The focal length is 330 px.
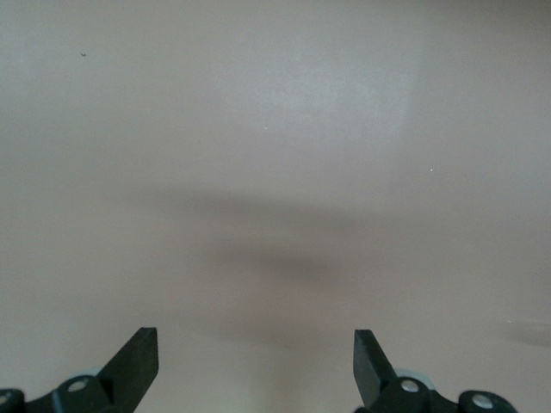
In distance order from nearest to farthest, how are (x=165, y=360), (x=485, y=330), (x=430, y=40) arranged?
(x=430, y=40), (x=485, y=330), (x=165, y=360)

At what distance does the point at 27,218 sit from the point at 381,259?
62.4 centimetres

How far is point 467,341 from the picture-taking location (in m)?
0.593

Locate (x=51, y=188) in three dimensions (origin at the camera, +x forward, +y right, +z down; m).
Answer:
(0.570, -0.391, -0.037)

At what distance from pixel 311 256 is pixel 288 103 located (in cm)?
25.5

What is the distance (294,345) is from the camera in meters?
0.612

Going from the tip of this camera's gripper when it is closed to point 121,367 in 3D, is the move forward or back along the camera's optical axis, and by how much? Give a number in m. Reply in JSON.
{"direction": "back", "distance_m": 0.046}

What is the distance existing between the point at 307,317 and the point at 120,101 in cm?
48.2

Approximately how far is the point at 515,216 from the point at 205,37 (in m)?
0.568

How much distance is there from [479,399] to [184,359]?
627 mm

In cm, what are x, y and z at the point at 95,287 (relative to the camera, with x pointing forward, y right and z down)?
(60.8, -33.4, 14.2)

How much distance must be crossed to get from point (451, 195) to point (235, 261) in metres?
0.375

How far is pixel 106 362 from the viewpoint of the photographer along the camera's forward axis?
0.643 meters

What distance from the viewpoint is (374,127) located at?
52.0 cm

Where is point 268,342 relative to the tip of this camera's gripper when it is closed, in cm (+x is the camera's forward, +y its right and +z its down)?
(45.0, -0.8, 18.3)

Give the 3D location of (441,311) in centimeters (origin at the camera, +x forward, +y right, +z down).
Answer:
(58.3, 28.7, 17.9)

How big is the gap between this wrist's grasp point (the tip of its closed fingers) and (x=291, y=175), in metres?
0.398

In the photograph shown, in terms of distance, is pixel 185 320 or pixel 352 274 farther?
pixel 185 320

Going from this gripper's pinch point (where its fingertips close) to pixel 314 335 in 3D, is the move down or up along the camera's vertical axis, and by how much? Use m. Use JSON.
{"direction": "down", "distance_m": 0.167}

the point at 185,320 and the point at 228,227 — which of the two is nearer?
the point at 228,227

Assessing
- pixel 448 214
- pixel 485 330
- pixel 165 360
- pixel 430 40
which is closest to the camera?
pixel 430 40

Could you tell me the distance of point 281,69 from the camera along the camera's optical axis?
1.665 ft

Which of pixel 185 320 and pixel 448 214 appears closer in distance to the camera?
pixel 448 214

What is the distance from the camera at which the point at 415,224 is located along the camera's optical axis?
0.550m

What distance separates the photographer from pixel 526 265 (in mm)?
556

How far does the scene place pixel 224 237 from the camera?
0.573m

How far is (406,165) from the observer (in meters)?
0.530
